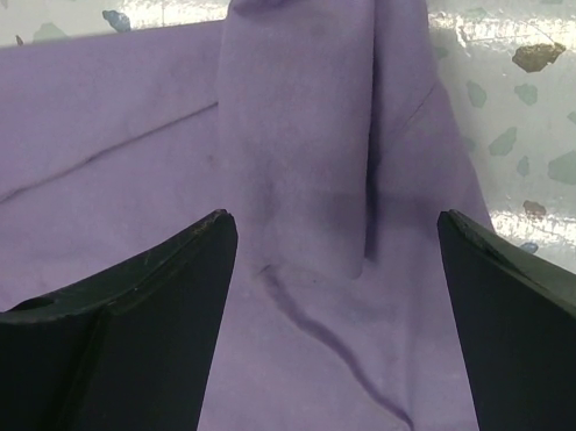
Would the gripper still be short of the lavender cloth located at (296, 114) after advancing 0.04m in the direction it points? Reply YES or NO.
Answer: YES.
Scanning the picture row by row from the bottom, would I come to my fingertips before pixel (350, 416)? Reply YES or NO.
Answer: NO.
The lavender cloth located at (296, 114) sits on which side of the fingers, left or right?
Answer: For alignment with the lavender cloth located at (296, 114), the direction of travel is left.
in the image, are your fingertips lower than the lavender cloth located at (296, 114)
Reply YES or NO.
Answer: YES.
